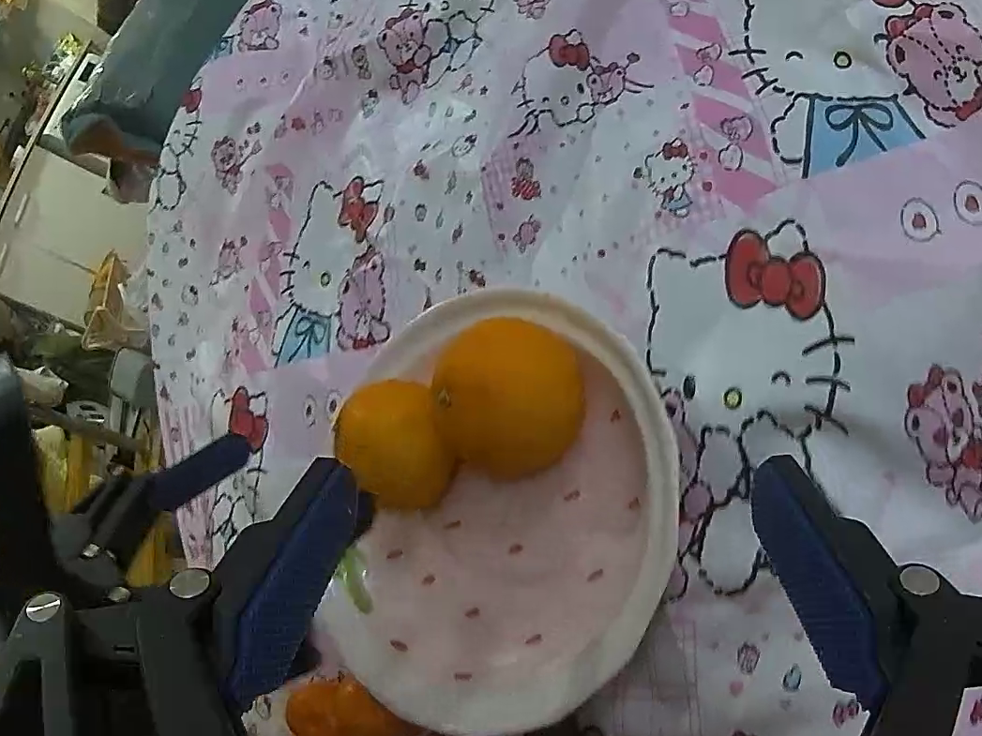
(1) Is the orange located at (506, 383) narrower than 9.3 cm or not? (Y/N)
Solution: Y
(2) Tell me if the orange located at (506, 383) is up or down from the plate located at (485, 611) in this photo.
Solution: up
